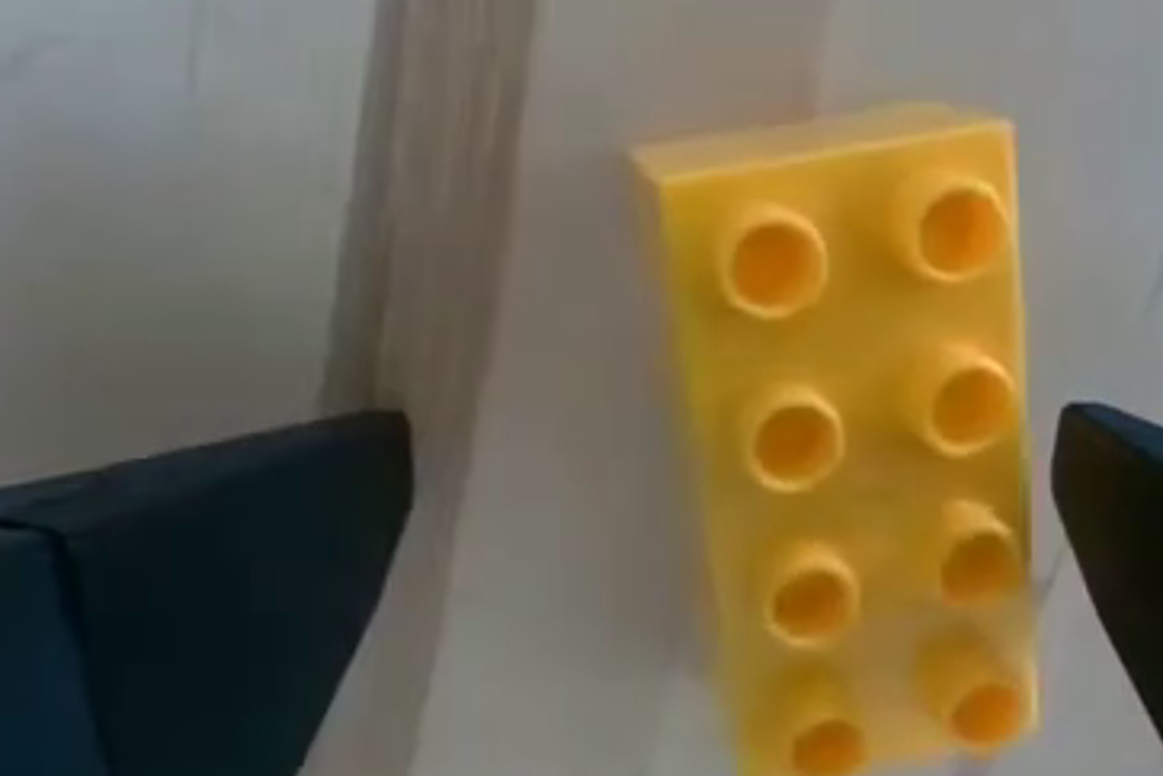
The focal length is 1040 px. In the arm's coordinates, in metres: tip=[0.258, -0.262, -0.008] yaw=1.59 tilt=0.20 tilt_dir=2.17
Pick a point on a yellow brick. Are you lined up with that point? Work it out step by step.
Yellow brick: at (857, 444)
Going straight down, the gripper lands at: (715, 456)
Offset right in the image ≈ 0.006 m
Offset up in the image ≈ 0.010 m
Image right, in the arm's axes = (cos(yaw), sin(yaw)) = (cos(1.59), sin(1.59)) = (-0.019, 1.000)
Image up, in the arm's axes = (-sin(yaw), cos(yaw)) = (-1.000, -0.019)
Move = offset right · image right + offset up · image up = 0.006 · (-0.019, 1.000) + 0.010 · (-1.000, -0.019) = (-0.010, 0.006) m
Target = tip + move = (0.258, -0.262) + (-0.010, 0.006) = (0.248, -0.256) m
Length of the move = √((-0.010)² + 0.006²) = 0.012 m
Lined up (within 0.02 m)? 0.012 < 0.02, so yes
